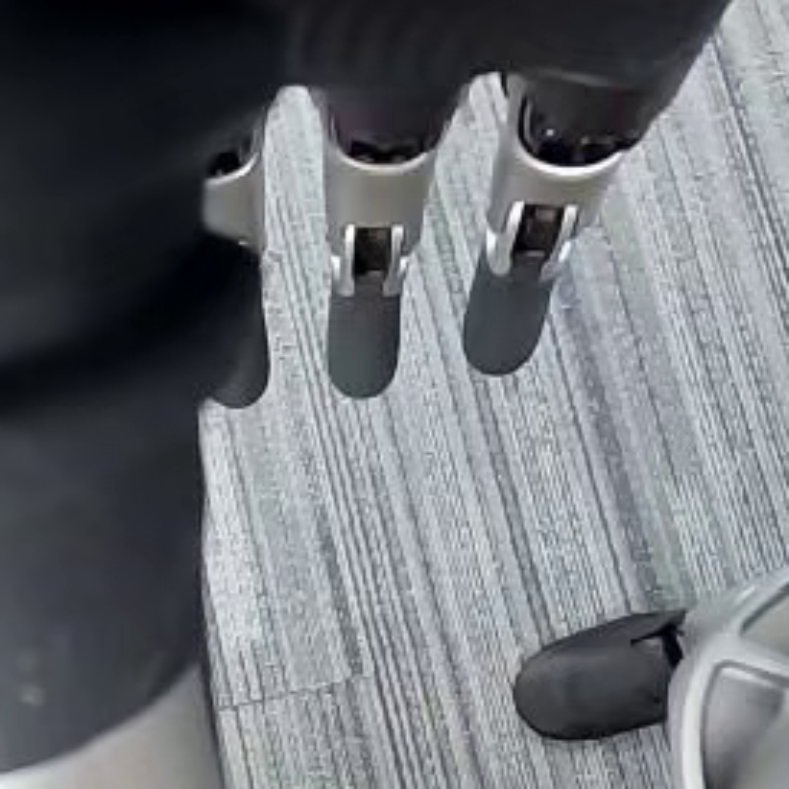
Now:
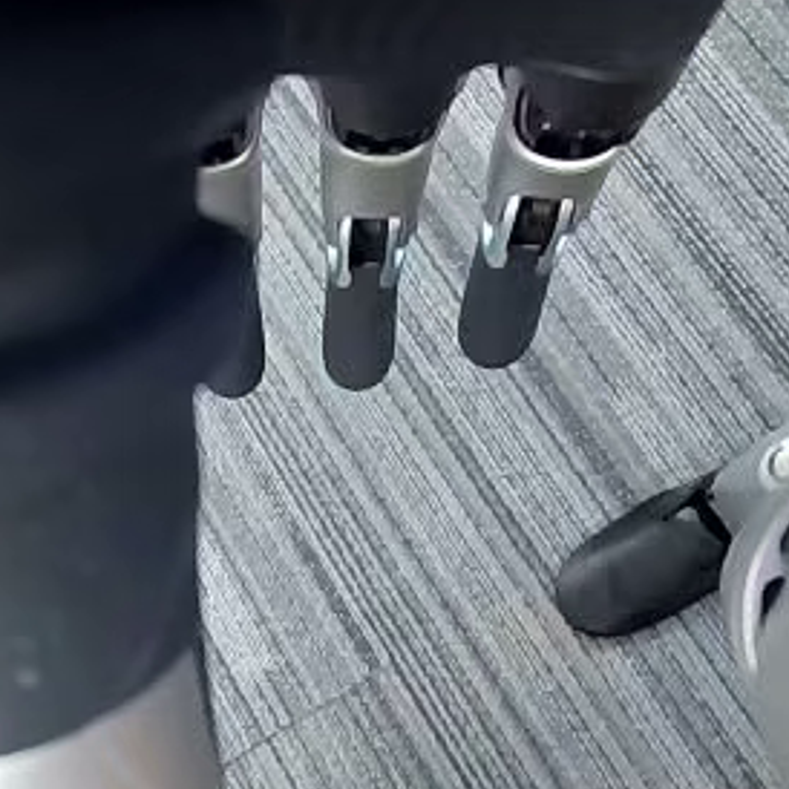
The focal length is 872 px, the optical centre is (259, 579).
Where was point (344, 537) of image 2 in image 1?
[367, 538]
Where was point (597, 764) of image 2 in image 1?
out of view
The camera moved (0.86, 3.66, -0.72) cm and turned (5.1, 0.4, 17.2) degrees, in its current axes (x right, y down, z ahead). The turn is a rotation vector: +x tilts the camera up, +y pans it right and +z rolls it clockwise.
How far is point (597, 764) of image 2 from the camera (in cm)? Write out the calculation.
Match in image 1: out of view, so can't triangulate
Estimated depth ≈ 57.3 cm
